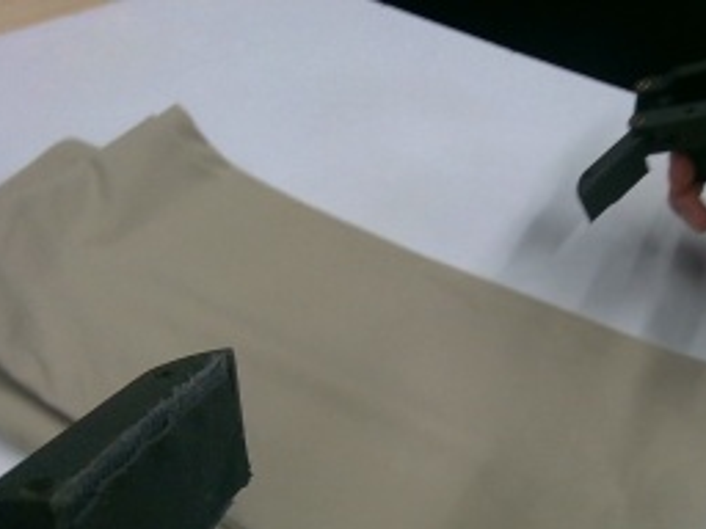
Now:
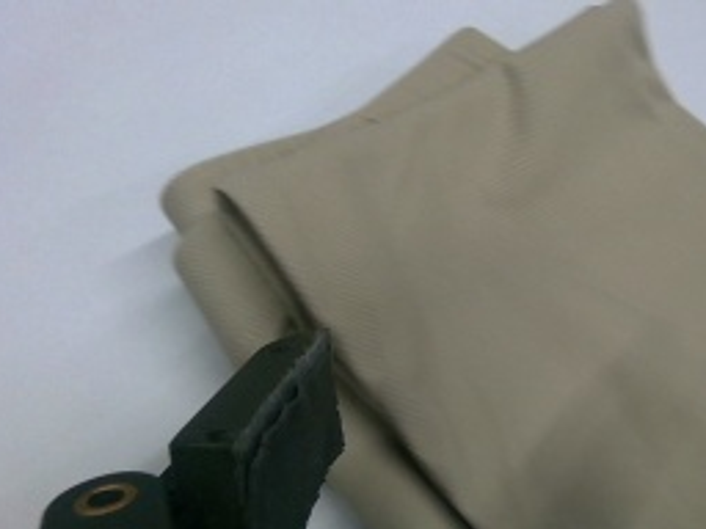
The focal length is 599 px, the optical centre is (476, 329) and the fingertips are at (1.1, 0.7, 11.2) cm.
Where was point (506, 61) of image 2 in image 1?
[92, 156]
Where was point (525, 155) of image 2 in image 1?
[112, 211]
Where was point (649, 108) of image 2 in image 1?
[210, 169]
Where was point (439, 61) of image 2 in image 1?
[43, 162]
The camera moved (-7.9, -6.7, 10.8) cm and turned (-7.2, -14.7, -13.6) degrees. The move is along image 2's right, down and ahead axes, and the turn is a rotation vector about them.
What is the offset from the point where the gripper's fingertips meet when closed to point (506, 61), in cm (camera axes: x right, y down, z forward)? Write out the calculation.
Match in image 1: (92, 156)
Lens distortion: small
Corrected for the turn = (92, 156) rotated by (7.2, 14.7, 13.6) degrees = (322, 31)
Parallax in x = 322 - 506 = -184 px
Pixels from centre = 322 - 476 = -154 px
Depth = (focal length * move right - pixels from centre * move ahead) / parallax = (599 * (-7.9) - (-154) * 10.8) / (-184) = (-4732.1 - (-1663.2)) / (-184) = -3068.9 / (-184) = 16.7 cm
Right of the camera = (x - centre x) * depth / focal length = (506 - 476) * 16.7 / 599 = 0.8 cm
Down from the camera = (y - centre y) * depth / focal length = (61 - 329) * 16.7 / 599 = -7.5 cm
Offset = (right, down, depth) - fingertips = (0.8, -7.5, 16.7) - (1.1, 0.7, 11.2) = (-0.3, -8.2, 5.5) cm
Between the fingers? no
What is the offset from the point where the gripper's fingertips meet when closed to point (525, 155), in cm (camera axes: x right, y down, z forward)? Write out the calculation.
Match in image 1: (112, 211)
Lens distortion: small
Corrected for the turn = (112, 211) rotated by (7.2, 14.7, 13.6) degrees = (329, 87)
Parallax in x = 329 - 525 = -196 px
Pixels from centre = 329 - 476 = -147 px
Depth = (focal length * move right - pixels from centre * move ahead) / parallax = (599 * (-7.9) - (-147) * 10.8) / (-196) = (-4732.1 - (-1587.6)) / (-196) = -3144.5 / (-196) = 16.0 cm
Right of the camera = (x - centre x) * depth / focal length = (525 - 476) * 16.0 / 599 = 1.3 cm
Down from the camera = (y - centre y) * depth / focal length = (155 - 329) * 16.0 / 599 = -4.6 cm
Offset = (right, down, depth) - fingertips = (1.3, -4.6, 16.0) - (1.1, 0.7, 11.2) = (0.2, -5.3, 4.8) cm
Between the fingers? no
